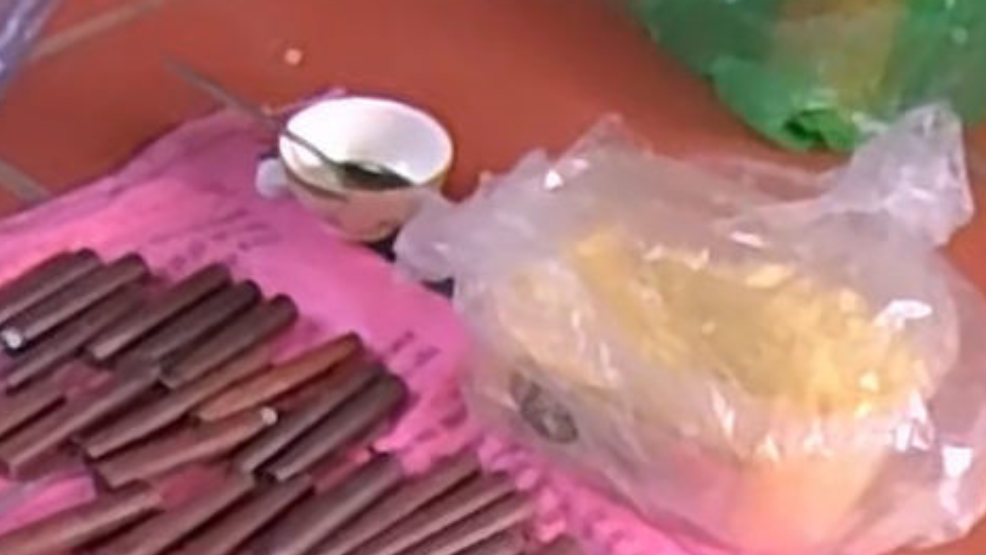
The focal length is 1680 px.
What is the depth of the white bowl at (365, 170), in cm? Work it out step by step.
Edges: (276, 165), (453, 165)
Physical span ~ 11.3 cm
Span in the image = 453 - 276 = 177 px
Depth = focal length * physical span / span in the image = 1680 * 11.3 / 177 = 107.3 cm
